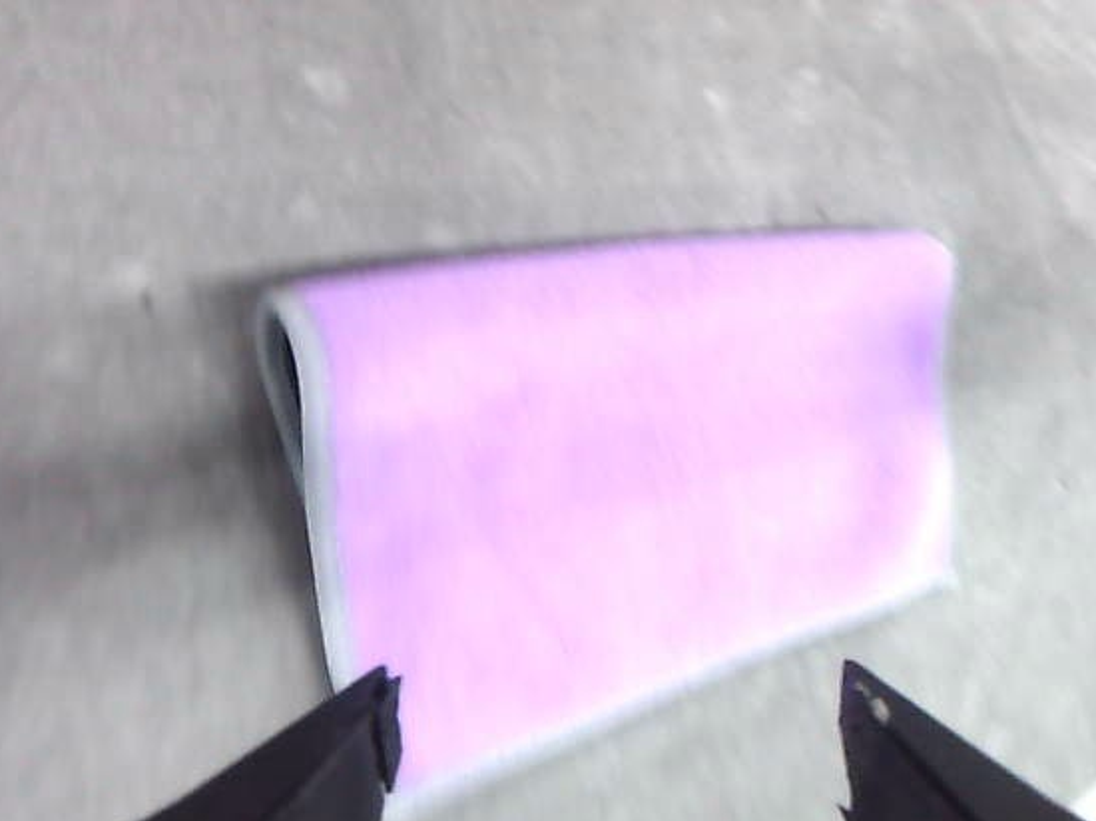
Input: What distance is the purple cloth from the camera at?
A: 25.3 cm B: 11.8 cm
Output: A
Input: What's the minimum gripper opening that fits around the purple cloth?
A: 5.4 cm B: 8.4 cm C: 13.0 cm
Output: C
